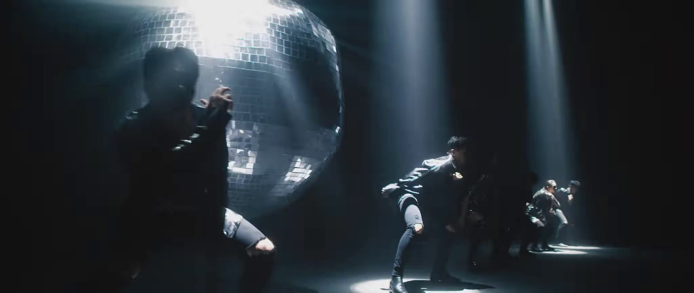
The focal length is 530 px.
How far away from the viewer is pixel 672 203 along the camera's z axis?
10039 millimetres

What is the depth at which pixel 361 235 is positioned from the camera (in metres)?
8.02

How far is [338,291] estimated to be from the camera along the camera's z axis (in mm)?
3592

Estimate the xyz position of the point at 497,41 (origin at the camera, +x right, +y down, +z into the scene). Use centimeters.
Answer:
(242, -169, 855)

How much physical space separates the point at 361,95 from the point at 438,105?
5.61ft

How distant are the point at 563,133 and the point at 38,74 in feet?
31.4

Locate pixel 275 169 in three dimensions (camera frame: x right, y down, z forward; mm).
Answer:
(-237, 74, 1753)

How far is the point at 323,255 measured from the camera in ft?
20.5

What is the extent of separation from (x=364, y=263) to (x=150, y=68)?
436 centimetres

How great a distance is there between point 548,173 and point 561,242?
1.44m

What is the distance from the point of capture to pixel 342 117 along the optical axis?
2.03 metres

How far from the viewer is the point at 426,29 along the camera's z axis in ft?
25.1

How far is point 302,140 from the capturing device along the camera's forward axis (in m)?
1.77

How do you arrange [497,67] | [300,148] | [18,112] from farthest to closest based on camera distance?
[497,67]
[18,112]
[300,148]

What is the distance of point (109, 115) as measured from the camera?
1.71 metres

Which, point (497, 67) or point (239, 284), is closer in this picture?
point (239, 284)

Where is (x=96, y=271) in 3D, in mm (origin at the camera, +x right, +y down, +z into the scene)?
(-810, 403, 1724)

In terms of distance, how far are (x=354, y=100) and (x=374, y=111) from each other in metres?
0.55

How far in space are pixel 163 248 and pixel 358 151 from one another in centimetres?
567

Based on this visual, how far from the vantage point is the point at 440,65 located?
812cm

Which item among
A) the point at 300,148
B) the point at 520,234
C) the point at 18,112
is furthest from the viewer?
the point at 520,234

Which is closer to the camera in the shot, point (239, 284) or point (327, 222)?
point (239, 284)

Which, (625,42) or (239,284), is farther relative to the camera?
(625,42)
